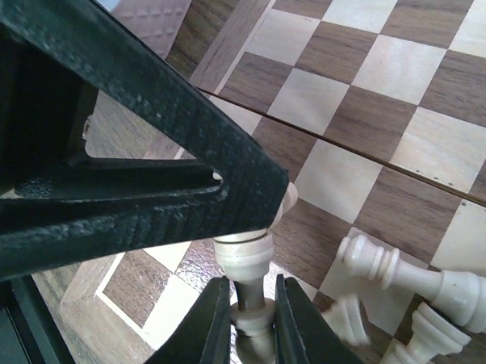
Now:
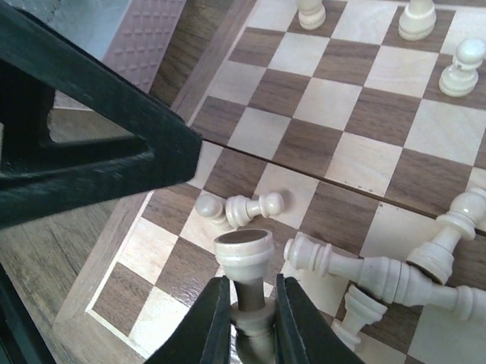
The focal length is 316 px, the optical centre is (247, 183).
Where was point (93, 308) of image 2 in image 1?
[104, 292]
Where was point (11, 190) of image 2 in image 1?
moved
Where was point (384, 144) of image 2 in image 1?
[473, 125]
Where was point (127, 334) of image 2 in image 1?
[141, 325]
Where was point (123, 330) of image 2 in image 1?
[136, 320]
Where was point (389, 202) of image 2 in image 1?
[475, 202]
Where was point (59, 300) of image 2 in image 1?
[68, 274]
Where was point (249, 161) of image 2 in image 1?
[293, 135]
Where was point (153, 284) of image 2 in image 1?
[173, 272]
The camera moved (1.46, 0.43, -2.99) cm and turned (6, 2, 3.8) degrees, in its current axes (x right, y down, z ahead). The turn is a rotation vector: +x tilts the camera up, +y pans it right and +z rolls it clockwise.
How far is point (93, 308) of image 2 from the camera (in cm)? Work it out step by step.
In image 1: (104, 292)
Lens distortion: small
Without the rotation = (104, 292) rotated by (-6, -2, -3.8) degrees = (93, 343)
Disparity in y = 343 − 308 = 35 px
Pixels from centre = 343 − 183 = 160 px
Depth = (focal length × move down − pixels from centre × move ahead) / disparity = (316 × 0.43 − 160 × (-2.99)) / 35 = (135.88 − (-478.4)) / 35 = 614.28 / 35 = 17.6 cm
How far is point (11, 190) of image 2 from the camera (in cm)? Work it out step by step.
In image 1: it moved, so can't triangulate
Depth by eye ≈ 7.6 cm
